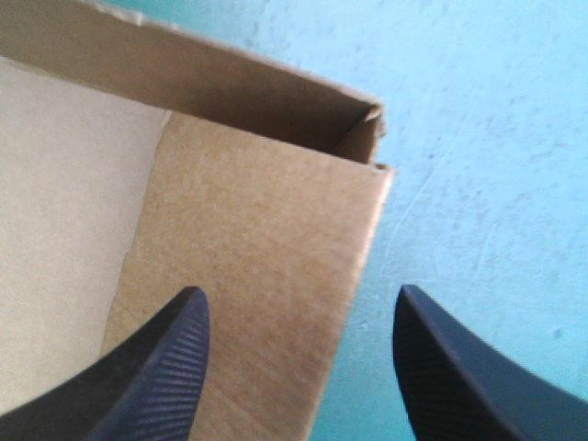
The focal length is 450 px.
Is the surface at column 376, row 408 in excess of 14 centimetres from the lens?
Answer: yes
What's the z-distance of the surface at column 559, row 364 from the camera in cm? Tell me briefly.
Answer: It's about 24.4 centimetres away.
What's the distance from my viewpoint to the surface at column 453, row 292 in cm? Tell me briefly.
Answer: It's roughly 23.9 centimetres from the lens.
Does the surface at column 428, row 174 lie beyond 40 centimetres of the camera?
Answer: no
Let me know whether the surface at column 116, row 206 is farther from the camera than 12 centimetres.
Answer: yes
